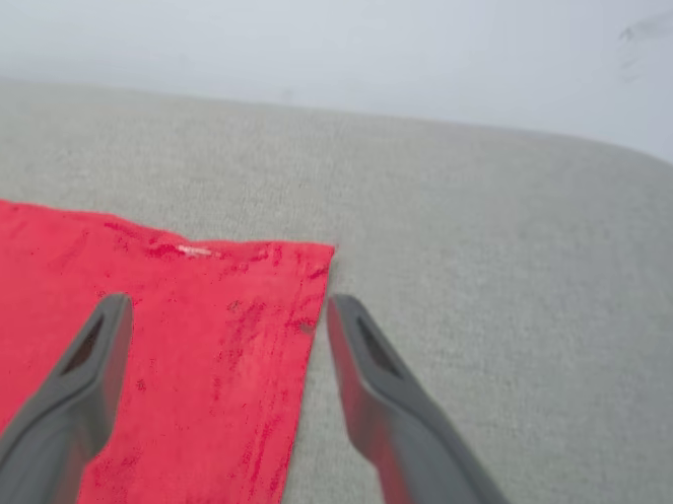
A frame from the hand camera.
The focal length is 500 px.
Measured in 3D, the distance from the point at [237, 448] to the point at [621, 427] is 7.0 in.
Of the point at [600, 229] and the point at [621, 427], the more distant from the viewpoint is the point at [600, 229].
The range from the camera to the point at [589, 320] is 11.7 in.
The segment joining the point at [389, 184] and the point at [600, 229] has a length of 5.3 in.
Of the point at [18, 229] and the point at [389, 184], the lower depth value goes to the point at [18, 229].
